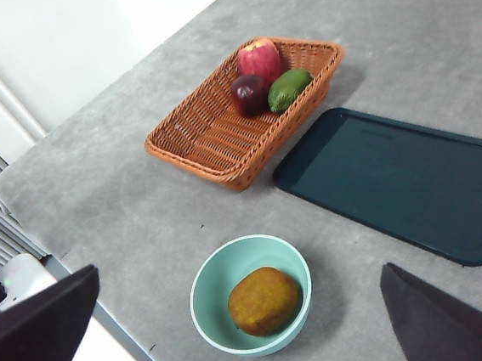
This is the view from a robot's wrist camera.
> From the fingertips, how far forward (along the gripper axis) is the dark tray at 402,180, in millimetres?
318 millimetres
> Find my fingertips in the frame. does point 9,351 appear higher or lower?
lower
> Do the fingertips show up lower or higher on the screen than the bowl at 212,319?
higher
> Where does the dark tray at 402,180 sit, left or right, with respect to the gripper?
right
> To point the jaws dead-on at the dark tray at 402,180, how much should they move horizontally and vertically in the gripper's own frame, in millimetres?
right: 191 millimetres, down: 88 millimetres
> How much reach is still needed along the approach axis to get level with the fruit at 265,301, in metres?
0.19 metres
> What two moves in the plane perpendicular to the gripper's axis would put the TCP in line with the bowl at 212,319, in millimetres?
left: 27 millimetres, down: 190 millimetres
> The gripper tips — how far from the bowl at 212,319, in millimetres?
278 millimetres
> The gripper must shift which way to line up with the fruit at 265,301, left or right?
right
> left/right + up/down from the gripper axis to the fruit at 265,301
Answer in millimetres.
right: 24 millimetres, down: 163 millimetres
